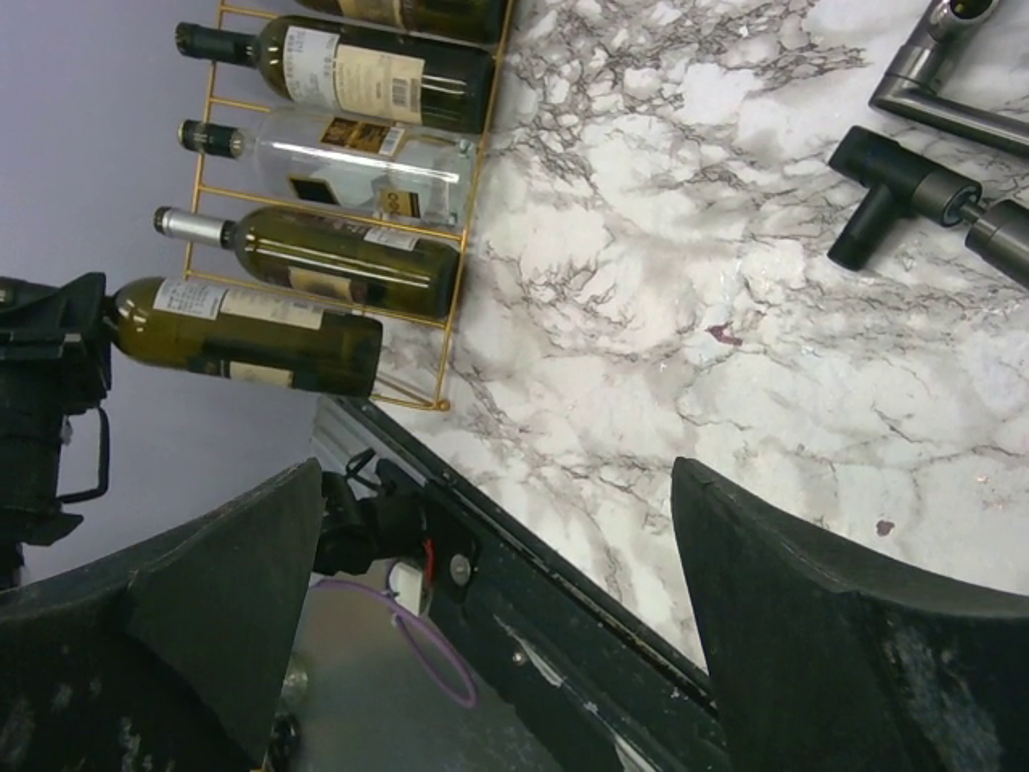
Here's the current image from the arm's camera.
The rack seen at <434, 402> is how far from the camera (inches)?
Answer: Approximately 24.8in
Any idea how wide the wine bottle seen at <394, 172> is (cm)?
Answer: Approximately 7.9cm
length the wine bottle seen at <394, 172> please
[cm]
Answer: Approximately 27.7cm
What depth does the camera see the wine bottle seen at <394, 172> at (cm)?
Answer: Approximately 56.3cm
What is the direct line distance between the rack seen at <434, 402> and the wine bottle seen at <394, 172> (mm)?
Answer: Approximately 220mm
